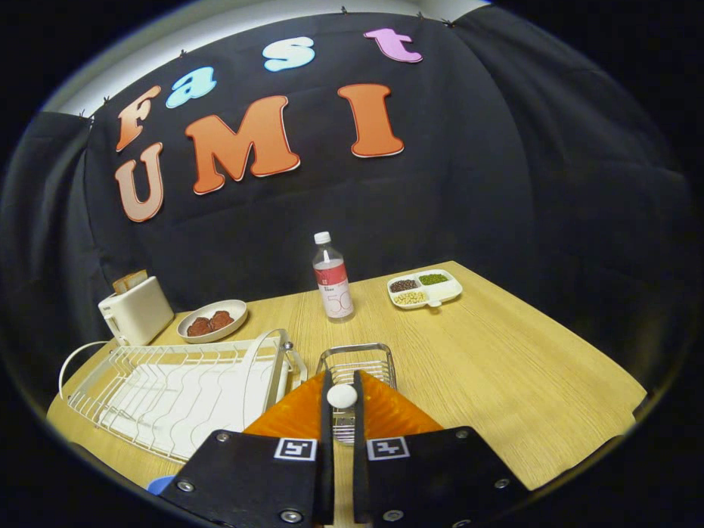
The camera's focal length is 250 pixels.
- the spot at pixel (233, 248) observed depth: 0.689 metres.
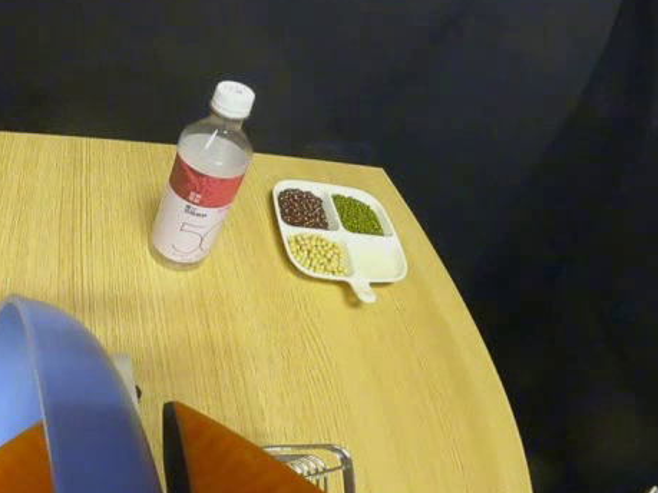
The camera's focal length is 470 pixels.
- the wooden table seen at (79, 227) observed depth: 0.375 metres.
